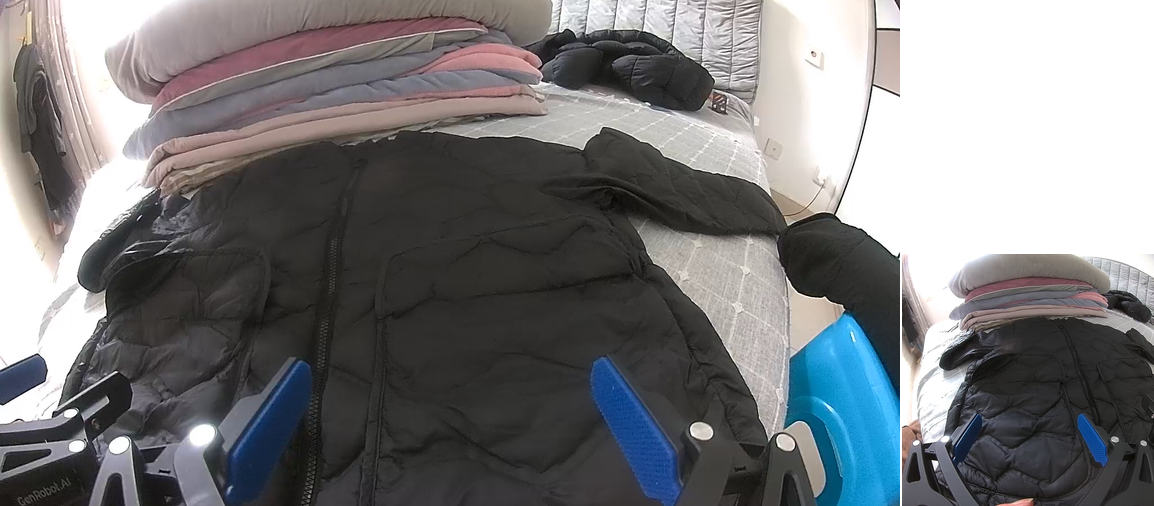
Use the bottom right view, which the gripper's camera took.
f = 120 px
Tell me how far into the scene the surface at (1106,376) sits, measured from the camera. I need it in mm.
245 mm
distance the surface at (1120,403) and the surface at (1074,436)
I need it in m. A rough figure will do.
0.13 m
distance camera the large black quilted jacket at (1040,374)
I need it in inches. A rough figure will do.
10 in
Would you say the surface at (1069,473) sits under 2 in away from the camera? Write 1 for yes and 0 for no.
0
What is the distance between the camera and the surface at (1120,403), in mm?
190 mm
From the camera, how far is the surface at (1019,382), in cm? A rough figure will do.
25 cm
